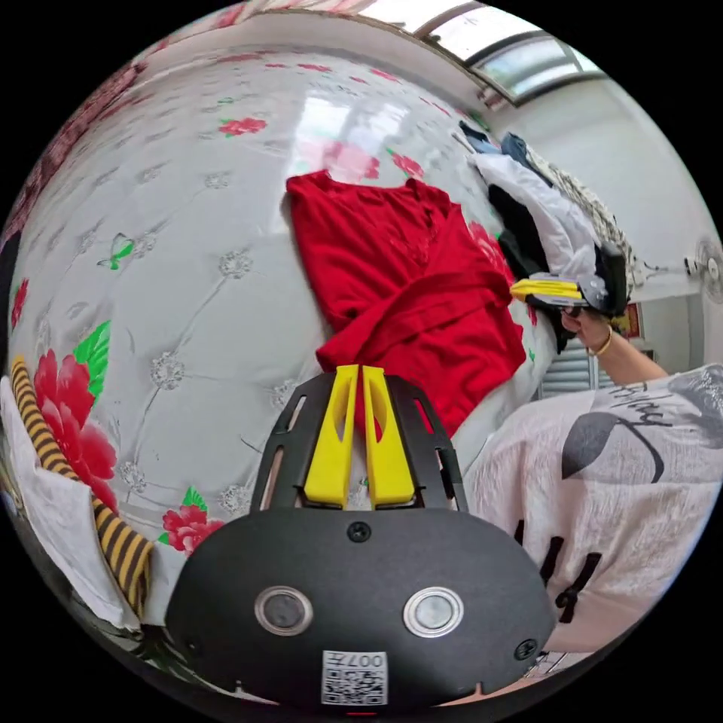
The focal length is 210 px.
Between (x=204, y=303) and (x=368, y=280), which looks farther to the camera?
(x=368, y=280)

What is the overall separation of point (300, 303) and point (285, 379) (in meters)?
0.068

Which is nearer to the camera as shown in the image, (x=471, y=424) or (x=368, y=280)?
(x=368, y=280)

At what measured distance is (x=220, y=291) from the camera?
0.146 meters

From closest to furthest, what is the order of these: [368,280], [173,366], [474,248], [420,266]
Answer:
[173,366], [368,280], [420,266], [474,248]

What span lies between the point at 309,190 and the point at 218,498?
300mm

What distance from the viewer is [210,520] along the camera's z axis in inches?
4.85

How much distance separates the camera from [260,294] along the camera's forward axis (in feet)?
0.531

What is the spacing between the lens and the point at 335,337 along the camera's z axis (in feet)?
0.568

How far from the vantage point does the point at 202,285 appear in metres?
0.139

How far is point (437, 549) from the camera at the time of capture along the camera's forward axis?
0.133ft

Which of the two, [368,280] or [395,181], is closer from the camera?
[368,280]

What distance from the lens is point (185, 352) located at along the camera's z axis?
13.1 centimetres

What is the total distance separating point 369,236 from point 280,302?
0.116 m

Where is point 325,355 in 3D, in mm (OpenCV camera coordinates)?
(-30, -10, 170)

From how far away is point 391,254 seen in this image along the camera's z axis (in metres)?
0.211

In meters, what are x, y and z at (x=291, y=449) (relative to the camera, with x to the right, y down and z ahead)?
(-0.026, 0.030, 0.072)

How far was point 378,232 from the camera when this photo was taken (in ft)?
0.683

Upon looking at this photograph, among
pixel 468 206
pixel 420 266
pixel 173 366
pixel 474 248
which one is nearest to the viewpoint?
pixel 173 366

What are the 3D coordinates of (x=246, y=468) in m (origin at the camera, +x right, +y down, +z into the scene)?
(-0.095, 0.082, 0.146)

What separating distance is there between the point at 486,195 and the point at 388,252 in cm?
49.5

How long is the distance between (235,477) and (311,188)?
0.926 feet

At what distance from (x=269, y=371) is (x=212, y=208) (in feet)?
0.579
